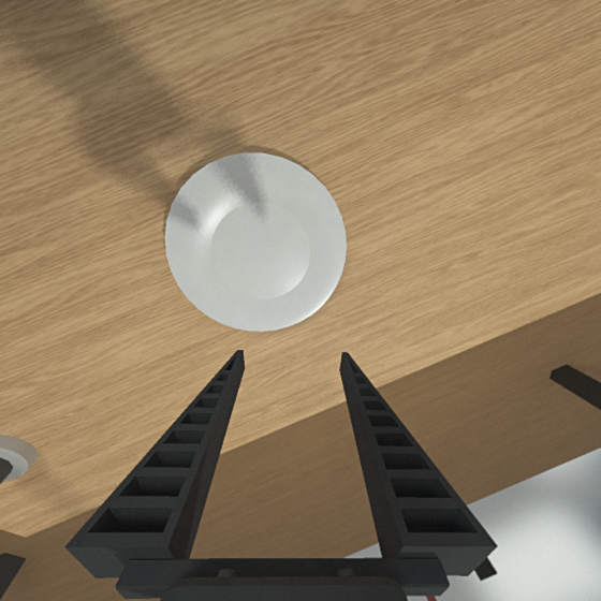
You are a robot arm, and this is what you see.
1. Is the separation between the plate located at <255, 242> and the camera under 40 cm? (Y/N)
Y.
2. what is distance of point <225, 323> to the camera
[centimetres] Digits only.
30.4
3. Need to know if point <97, 441> is further from the camera than point <207, 72>. (Y/N)
Y.
4. Estimate how far from the lens point <385, 118> is. [centimetres] Digits only.
24.6
5. Determine the distance from the plate located at <255, 242> to point <301, 52>. [centimetres] Digits only.
18.8
6. What is the depth value of point <301, 52>? [centimetres] Digits only.
21.0
7. How far is point <40, 29> from me, looking through this camera? [centimetres] Digits only.
17.6
